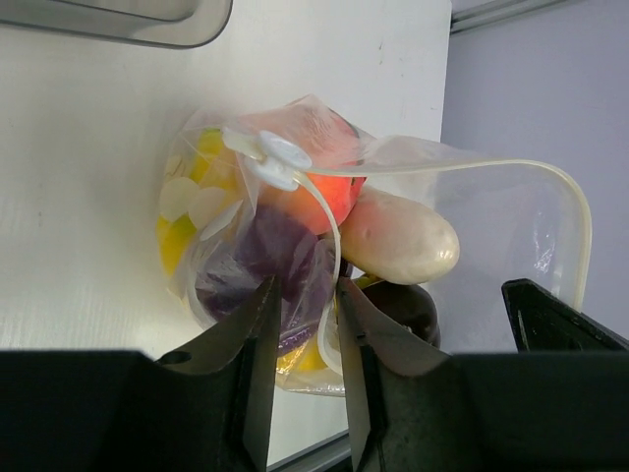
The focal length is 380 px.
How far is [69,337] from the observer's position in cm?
23.4

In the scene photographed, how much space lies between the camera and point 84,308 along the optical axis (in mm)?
240

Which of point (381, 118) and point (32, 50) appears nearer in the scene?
point (32, 50)

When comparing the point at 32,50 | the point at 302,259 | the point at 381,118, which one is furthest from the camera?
the point at 381,118

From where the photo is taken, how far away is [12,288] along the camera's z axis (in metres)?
0.211

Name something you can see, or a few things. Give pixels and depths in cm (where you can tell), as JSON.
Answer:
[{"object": "white slider", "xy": [279, 157], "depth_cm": 13.9}, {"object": "white radish", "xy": [399, 242]}]

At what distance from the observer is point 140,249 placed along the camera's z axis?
266mm

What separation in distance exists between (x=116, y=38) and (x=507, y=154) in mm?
669

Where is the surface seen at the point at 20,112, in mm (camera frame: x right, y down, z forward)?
(-165, -71, 211)

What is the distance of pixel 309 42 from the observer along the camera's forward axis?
15.62 inches

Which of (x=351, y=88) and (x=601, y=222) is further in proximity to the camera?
(x=601, y=222)

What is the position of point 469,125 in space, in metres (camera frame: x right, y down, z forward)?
(0.293, -0.218, 0.728)

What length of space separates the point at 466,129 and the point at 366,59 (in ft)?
1.099

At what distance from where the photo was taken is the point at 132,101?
0.848 ft

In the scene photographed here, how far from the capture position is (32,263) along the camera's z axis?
218mm

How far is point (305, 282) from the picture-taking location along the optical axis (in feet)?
0.516

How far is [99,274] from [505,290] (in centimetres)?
24.1

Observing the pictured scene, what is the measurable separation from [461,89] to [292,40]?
48.9 centimetres
